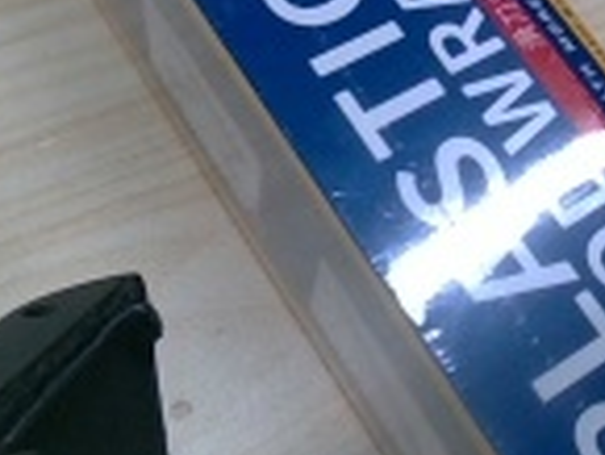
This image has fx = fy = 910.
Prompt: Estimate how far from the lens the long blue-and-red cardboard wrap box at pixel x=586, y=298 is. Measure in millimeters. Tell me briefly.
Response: Around 110 millimetres.

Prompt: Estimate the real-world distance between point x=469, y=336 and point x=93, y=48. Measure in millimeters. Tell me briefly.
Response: I get 106 millimetres.

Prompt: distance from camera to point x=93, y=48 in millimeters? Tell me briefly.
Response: Depth: 183 millimetres.

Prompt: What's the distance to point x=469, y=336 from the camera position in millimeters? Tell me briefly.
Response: Looks like 109 millimetres.

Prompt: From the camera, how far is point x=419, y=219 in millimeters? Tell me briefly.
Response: 115 millimetres or so.

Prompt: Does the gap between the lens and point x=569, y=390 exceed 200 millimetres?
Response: No.

